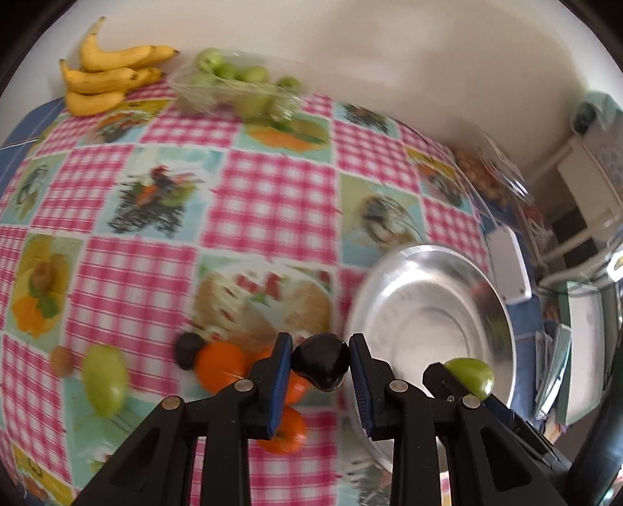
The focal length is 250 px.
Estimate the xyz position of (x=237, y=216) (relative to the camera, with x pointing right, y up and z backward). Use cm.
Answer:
(-6.6, 3.3, -20.9)

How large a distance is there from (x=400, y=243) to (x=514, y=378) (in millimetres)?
217

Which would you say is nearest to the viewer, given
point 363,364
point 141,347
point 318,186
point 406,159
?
point 363,364

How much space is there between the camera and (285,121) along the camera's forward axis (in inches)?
11.48

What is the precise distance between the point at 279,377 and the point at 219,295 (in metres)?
0.11

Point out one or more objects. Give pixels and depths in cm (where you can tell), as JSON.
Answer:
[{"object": "green mango", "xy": [105, 377]}, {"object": "dark purple plum", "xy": [322, 363], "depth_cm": 10.2}, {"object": "small brown fruit", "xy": [61, 359]}, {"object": "steel bowl", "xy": [484, 290], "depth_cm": 23.0}]

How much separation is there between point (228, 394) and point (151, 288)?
139 millimetres

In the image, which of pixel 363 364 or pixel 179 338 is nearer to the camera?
pixel 363 364

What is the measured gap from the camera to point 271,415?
6.3 centimetres

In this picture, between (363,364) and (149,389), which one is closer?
(363,364)

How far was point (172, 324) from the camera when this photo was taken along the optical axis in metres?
0.16

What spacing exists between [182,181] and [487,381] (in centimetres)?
30.7

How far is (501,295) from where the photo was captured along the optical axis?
0.27 m

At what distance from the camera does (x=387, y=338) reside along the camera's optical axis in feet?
0.65

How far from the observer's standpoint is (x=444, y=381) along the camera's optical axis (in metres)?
0.12

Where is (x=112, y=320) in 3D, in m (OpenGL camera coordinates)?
(-0.158, -0.048, -0.140)

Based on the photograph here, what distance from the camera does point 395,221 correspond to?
0.26 m

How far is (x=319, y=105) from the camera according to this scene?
13.18 inches
